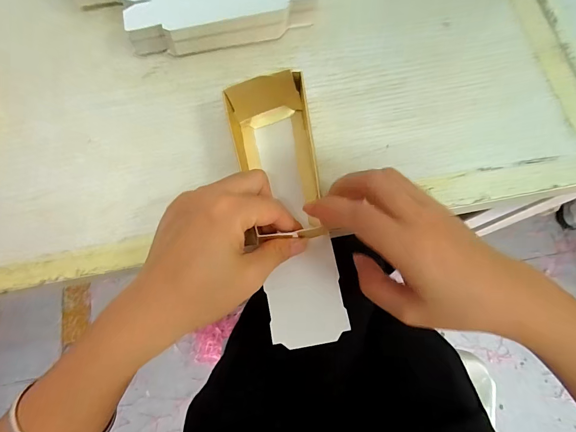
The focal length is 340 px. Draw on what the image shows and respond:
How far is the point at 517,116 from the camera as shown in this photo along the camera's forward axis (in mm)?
278

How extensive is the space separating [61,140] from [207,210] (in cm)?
17.0

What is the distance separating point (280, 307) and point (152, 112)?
0.184m

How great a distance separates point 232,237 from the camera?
18.9 centimetres

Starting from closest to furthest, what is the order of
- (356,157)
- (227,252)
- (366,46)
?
(227,252), (356,157), (366,46)

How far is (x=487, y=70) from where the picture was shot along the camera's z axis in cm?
28.9

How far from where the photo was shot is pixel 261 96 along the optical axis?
255 mm

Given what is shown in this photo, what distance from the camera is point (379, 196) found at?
0.628 ft

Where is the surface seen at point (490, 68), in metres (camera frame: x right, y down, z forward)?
(0.172, -0.125, 0.290)

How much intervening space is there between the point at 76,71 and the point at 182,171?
0.137 meters

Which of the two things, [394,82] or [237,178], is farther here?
[394,82]

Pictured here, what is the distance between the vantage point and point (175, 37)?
0.884ft

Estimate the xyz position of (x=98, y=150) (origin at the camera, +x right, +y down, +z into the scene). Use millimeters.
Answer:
(-149, -52, 269)

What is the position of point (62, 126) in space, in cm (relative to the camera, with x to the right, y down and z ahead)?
(-18.1, -7.2, 27.5)

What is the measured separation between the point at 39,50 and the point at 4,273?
0.198 meters

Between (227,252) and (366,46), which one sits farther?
(366,46)

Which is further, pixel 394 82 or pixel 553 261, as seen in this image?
pixel 553 261

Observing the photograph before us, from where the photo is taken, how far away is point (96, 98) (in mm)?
284

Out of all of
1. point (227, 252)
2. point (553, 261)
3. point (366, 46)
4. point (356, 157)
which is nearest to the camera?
point (227, 252)

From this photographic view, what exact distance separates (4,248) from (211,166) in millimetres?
159

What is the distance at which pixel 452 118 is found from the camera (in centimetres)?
27.8

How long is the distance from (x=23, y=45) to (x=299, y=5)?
0.815 feet

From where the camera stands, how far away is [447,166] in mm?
264
